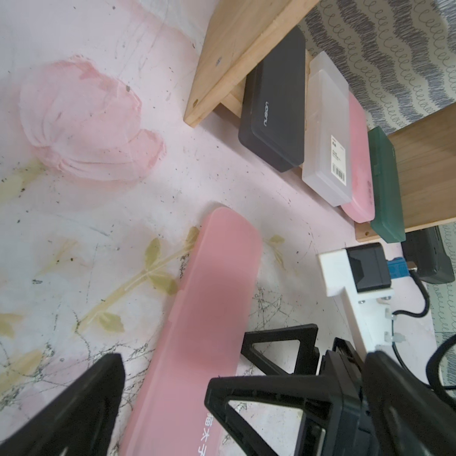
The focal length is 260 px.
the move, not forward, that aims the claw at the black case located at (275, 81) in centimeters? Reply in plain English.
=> To face the black case located at (275, 81) head-on, the hand should translate 3.2 cm right and 9.0 cm up.
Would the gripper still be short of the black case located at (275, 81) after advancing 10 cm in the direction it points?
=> Yes
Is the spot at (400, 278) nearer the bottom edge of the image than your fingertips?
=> No.
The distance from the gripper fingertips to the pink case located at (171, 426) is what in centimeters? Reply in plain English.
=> Distance from the fingertips to the pink case located at (171, 426): 14.9 cm.
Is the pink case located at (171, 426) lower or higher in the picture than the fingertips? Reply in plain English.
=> In the picture, the pink case located at (171, 426) appears lower than the fingertips.
